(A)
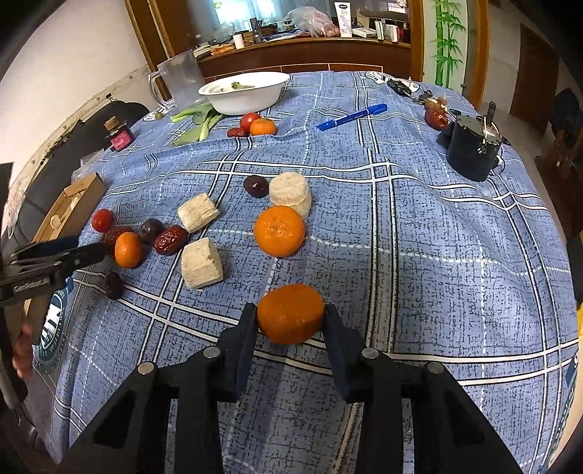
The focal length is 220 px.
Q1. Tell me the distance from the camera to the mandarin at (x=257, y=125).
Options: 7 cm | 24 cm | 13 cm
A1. 24 cm

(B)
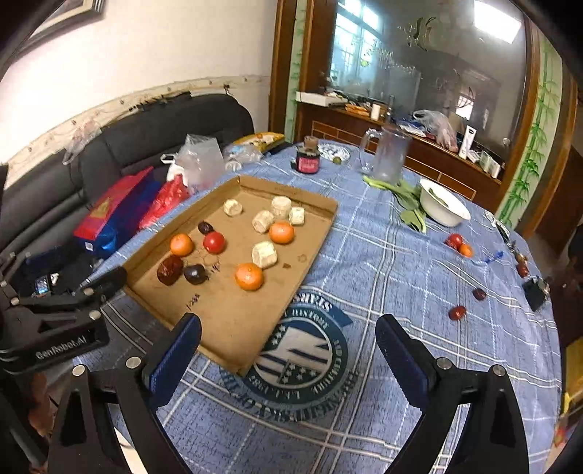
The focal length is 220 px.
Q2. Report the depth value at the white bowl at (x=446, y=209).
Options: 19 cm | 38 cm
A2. 38 cm

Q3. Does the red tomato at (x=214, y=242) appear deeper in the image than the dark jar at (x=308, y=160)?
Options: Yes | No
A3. No

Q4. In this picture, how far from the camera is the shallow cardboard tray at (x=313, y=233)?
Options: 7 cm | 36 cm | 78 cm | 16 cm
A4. 36 cm

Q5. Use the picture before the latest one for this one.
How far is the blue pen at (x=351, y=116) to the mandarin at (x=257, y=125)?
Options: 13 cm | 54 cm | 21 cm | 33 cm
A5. 13 cm

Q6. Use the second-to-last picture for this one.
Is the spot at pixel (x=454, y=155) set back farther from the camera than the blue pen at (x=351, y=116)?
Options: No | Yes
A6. No

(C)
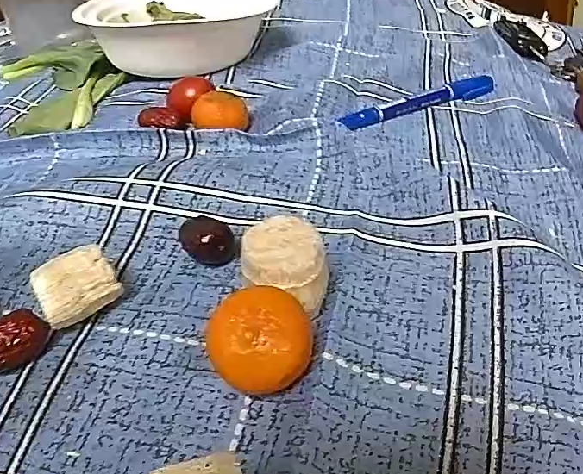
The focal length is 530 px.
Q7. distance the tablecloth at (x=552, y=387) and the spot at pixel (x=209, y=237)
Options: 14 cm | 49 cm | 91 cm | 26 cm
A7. 14 cm

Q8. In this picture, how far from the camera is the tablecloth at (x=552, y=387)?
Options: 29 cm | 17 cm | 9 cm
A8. 17 cm

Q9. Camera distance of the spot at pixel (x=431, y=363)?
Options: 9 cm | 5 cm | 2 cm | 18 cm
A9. 18 cm

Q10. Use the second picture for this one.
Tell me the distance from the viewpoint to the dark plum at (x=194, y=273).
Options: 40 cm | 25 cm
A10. 25 cm

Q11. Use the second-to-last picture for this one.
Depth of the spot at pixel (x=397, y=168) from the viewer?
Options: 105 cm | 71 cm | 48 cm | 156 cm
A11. 48 cm

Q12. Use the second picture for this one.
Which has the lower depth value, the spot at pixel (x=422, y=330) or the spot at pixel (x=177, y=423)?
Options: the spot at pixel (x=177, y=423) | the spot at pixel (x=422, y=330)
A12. the spot at pixel (x=177, y=423)

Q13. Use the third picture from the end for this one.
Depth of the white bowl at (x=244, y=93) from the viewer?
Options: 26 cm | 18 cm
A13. 26 cm

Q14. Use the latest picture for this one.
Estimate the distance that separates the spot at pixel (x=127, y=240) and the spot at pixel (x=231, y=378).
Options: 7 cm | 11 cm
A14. 11 cm

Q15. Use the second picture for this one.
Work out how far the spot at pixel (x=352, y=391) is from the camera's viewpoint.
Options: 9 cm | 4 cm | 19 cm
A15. 19 cm

